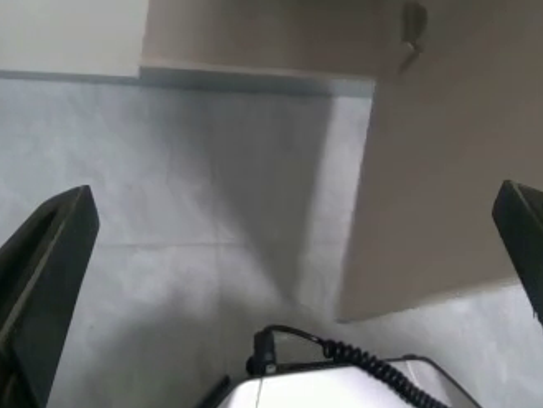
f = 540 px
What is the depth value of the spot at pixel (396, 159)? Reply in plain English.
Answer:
Depth: 81 cm.
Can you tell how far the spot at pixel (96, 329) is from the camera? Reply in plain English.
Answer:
It's 73 cm away.
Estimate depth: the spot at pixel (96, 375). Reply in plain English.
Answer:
The depth is 71 cm.
